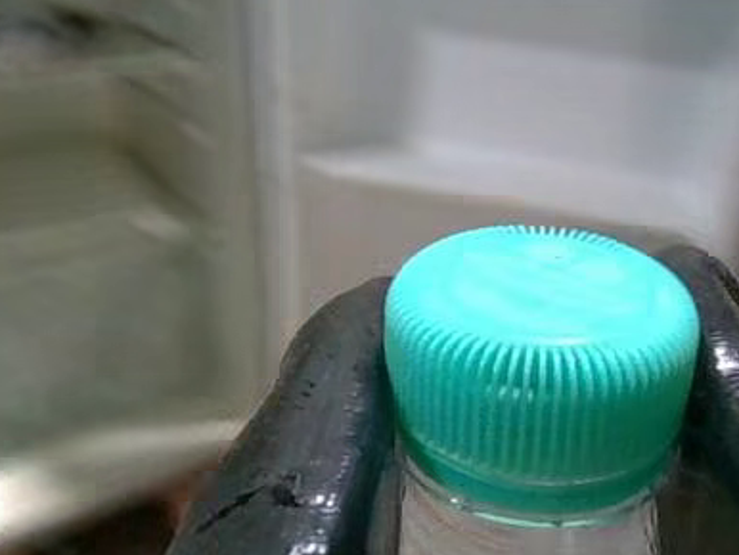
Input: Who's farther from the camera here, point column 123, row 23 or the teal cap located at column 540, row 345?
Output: Point column 123, row 23, it's more distant.
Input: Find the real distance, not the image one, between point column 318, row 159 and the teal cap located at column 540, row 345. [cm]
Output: Somewhere around 56.0 cm.
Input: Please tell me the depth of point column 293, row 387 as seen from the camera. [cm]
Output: Estimated at 7.1 cm.
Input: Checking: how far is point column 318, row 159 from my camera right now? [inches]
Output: Estimated at 24.1 in.
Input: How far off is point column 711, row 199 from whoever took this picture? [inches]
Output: Approximately 19.7 in.
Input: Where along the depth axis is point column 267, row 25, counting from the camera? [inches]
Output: I'd estimate 23.0 in.
